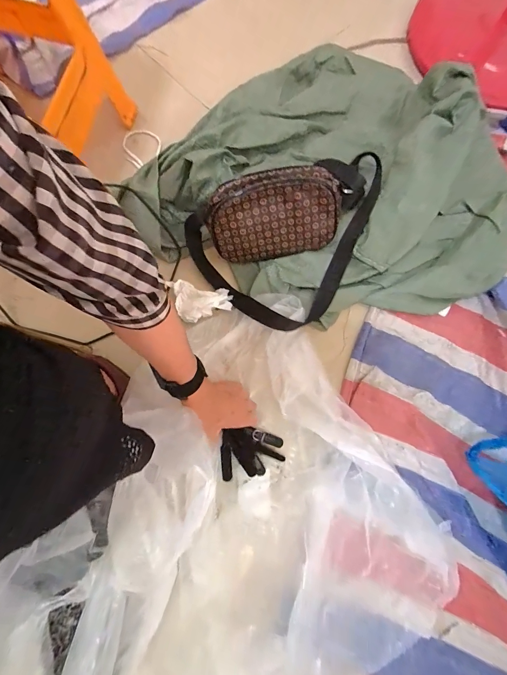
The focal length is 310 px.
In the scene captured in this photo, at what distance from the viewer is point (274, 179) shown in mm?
475

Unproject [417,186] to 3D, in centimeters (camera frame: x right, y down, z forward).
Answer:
(31.4, -29.1, 59.1)

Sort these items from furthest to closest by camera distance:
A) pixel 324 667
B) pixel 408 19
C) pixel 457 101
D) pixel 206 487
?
1. pixel 408 19
2. pixel 457 101
3. pixel 324 667
4. pixel 206 487

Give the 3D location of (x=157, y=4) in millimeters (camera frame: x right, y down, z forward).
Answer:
(-240, -830, 767)

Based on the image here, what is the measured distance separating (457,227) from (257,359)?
18.50 inches

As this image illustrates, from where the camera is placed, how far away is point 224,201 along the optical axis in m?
0.49

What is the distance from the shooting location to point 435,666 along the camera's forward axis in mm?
475

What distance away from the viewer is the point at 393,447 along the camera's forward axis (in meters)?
0.53

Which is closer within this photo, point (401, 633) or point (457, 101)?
point (401, 633)

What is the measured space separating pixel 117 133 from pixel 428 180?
0.66 m

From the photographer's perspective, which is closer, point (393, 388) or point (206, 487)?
point (206, 487)

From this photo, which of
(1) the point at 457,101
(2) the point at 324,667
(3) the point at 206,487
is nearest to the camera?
(3) the point at 206,487

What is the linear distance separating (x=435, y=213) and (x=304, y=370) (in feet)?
1.35

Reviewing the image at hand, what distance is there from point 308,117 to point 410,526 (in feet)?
2.51

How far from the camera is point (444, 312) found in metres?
0.60

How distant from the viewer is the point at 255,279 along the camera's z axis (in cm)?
57.7

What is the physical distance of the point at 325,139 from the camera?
0.64 metres

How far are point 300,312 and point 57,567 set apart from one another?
552 millimetres

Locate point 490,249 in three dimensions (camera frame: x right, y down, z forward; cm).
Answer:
(44.4, -16.5, 57.8)

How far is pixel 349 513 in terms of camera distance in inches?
19.39

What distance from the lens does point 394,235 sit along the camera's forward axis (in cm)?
60.5

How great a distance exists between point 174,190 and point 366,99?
458mm
